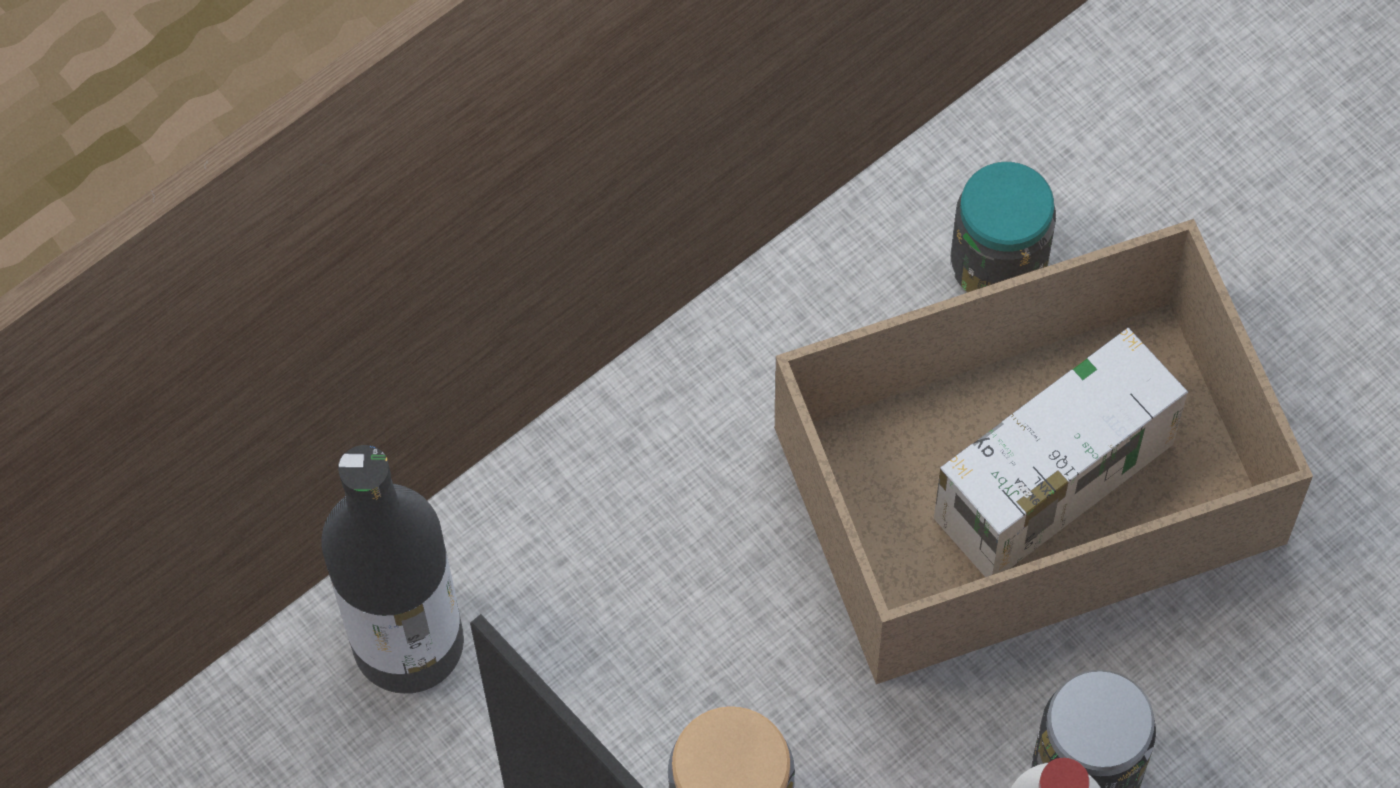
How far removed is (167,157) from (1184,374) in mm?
1188

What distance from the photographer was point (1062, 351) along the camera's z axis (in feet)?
8.051

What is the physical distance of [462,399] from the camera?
9.472ft

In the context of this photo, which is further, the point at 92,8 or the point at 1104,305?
the point at 92,8

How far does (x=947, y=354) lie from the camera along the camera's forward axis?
7.905ft

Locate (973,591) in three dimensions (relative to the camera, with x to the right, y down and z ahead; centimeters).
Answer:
(17.6, 12.7, 225.7)

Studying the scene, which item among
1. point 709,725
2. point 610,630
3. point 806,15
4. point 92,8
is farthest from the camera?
point 92,8

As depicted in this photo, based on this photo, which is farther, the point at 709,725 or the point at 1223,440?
the point at 1223,440

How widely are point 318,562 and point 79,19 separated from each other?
0.686 meters

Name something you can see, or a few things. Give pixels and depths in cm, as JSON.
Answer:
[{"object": "bottle", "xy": [391, 578], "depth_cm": 218.1}]

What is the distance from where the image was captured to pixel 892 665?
233.4cm

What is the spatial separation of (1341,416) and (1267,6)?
0.329m

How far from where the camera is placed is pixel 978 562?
2378 mm

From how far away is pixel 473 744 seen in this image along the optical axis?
2345 millimetres

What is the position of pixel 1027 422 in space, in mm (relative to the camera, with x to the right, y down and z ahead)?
(218, 19, 2333)

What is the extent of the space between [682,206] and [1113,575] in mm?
699

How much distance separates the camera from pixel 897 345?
236.5cm

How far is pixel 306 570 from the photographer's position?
2932mm
